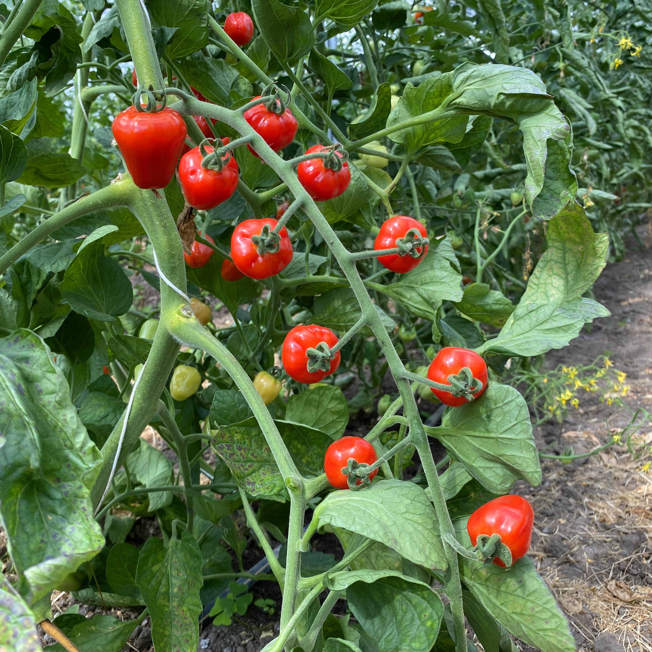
Question: I'm curious how wide the ripe red tomato @ (150, 144) is. Round it. Write numbers in words.
Answer: Three centimetres.

Question: how wide is the tomato leaf @ (557, 289), more than 6.5 centimetres? (Y/N)
Answer: N.

Question: What is the depth value of the ripe red tomato @ (150, 144)? Round it. Write numbers in words.
Answer: Thirty-seven centimetres.

Question: At what distance from the camera does the green leaf @ (531, 121) appear? Round it. Write numbers in words.
Answer: Forty centimetres.

Question: what is distance of the tomato leaf @ (557, 289) to the camera
Round it. Write numbers in words.
Answer: Forty-four centimetres.

Question: Quick one: depth of the white string @ (120, 440)? Round it. Write numbers in words.
Answer: Forty-two centimetres.

